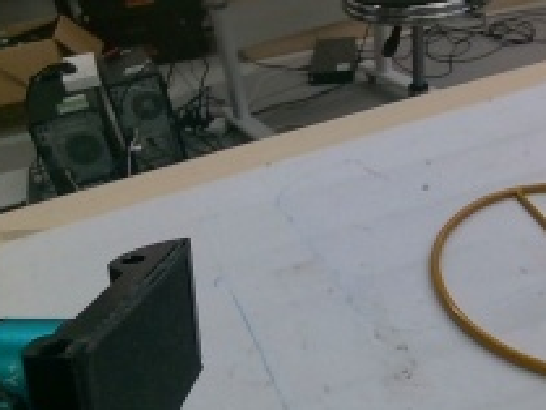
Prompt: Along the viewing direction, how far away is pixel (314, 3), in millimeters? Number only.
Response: 2097

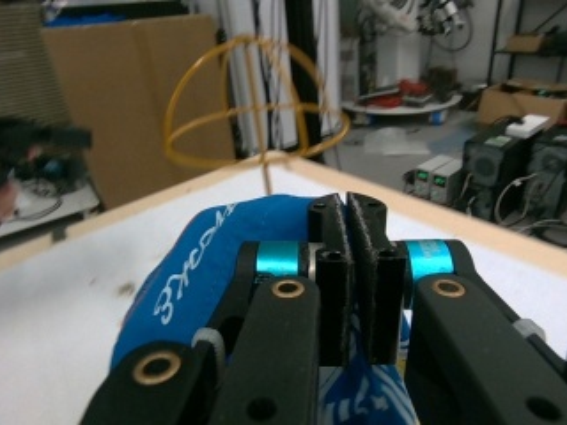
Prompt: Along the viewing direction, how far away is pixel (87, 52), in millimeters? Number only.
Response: 1653

